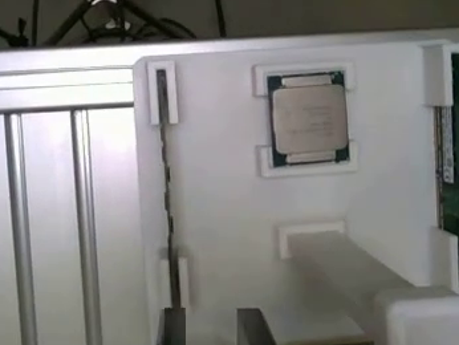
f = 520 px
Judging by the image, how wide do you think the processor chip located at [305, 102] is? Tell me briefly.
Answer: Maybe 4.4 centimetres.
